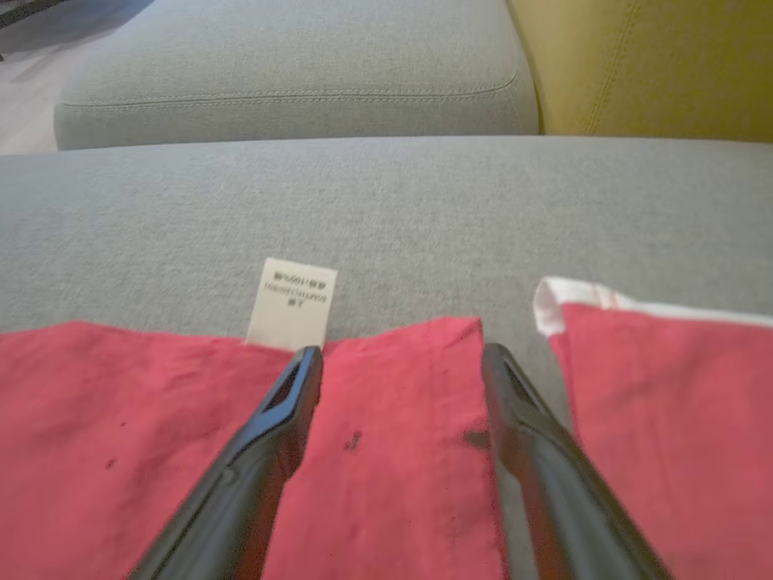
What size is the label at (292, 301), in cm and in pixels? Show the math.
Real span ≈ 3.1 cm
Endpoints: (283, 349), (300, 264)
Span in pixels = √((300 - 283)² + (349 - 264)²) = 87 px
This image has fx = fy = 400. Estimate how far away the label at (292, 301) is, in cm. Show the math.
Depth = focal length · real span / span in pixels = 400 · 3.1 / 87 = 14.3 cm
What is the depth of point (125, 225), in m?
0.207
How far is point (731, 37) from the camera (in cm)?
29.8
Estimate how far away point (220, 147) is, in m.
0.284
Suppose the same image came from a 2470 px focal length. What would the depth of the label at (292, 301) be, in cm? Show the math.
Depth = focal length · real span / span in pixels = 2470 · 3.1 / 87 = 88.0 cm
